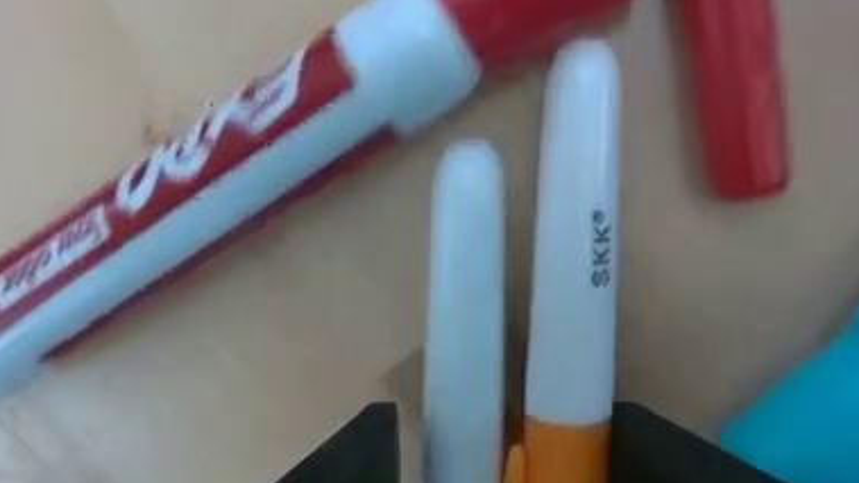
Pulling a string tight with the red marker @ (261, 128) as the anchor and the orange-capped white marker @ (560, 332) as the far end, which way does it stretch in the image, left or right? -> Right.
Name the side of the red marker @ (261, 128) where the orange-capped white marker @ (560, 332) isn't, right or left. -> Left.
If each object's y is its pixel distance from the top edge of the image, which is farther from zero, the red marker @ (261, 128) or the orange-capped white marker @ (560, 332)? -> The orange-capped white marker.
